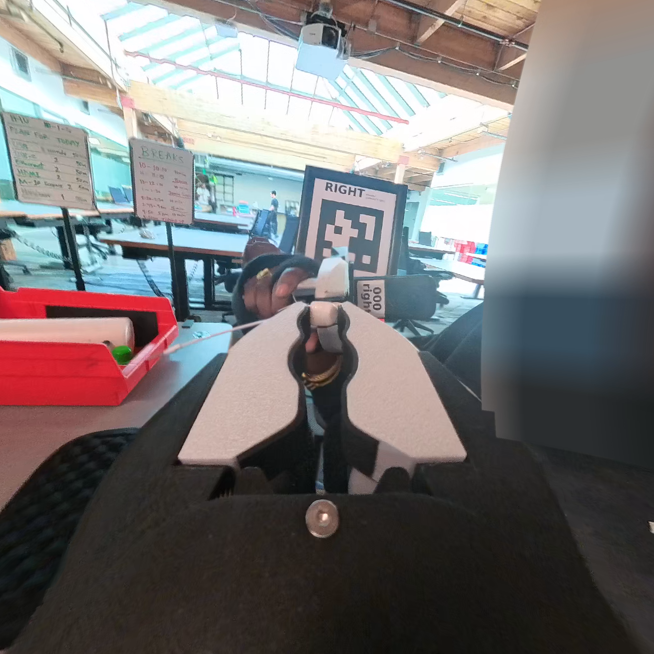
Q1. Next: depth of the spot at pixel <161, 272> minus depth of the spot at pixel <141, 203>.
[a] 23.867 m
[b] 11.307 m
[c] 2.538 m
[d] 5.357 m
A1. c

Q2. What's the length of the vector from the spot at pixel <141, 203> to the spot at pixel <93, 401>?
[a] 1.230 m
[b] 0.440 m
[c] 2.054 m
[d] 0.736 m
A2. a

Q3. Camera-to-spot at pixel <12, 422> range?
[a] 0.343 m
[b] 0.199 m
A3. a

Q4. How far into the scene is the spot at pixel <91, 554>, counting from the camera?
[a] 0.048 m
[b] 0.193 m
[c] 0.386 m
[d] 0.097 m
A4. a

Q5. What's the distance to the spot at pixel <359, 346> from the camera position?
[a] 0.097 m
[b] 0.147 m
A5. a

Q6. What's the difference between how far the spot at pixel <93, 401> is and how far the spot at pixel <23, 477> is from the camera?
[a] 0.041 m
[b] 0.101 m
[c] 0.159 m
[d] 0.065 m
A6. b

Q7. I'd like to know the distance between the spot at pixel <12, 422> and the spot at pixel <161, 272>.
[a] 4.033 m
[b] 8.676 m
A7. a

